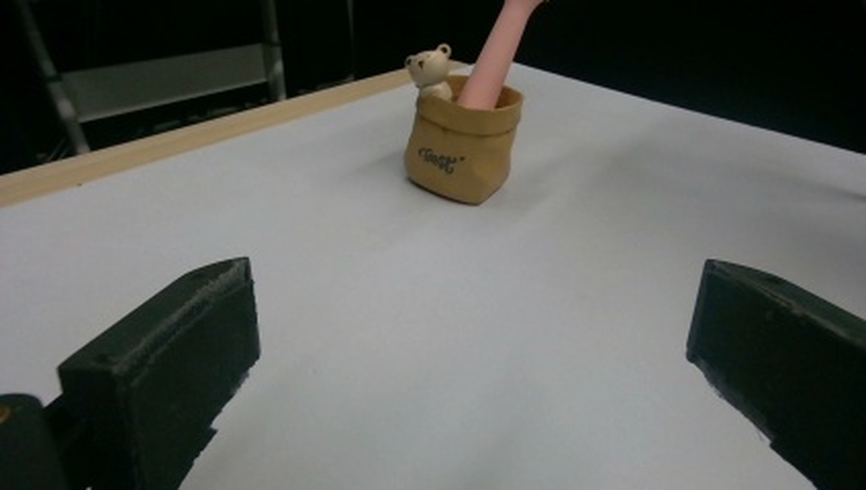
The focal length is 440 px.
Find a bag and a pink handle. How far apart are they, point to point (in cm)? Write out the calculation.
Bag: pixel (460, 139), depth ≈ 31.4 cm
Pink handle: pixel (485, 82), depth ≈ 32.2 cm
Difference in the image plane ≈ 4.7 cm
Depth difference = 32.2 − 31.4 = 0.8 cm
Straight-line distance = √(difference in the image plane² + depth difference²) = √(4.7² + 0.8²) = 4.8 cm
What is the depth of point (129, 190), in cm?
32.3
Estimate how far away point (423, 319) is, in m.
0.24
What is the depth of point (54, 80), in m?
1.27
